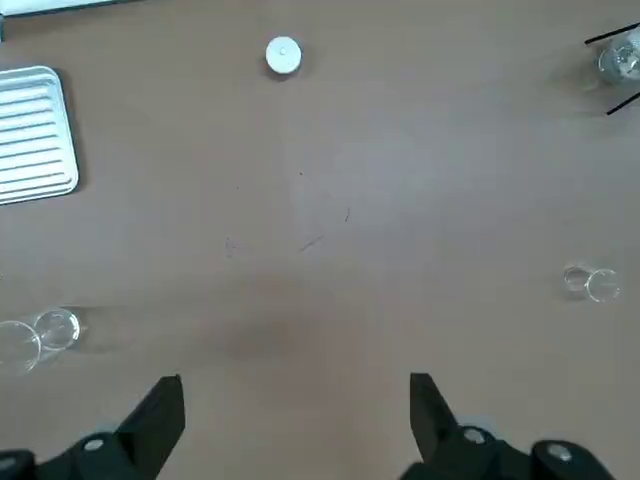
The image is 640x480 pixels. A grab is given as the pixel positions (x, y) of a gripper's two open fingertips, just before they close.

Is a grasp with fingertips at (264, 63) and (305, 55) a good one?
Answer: Yes

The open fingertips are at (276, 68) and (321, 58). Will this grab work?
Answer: No

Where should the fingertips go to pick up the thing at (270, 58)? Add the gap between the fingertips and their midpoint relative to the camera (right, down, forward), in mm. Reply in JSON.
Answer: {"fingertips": [[263, 67], [307, 57]], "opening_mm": 70, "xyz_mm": [-55, -276, 594]}

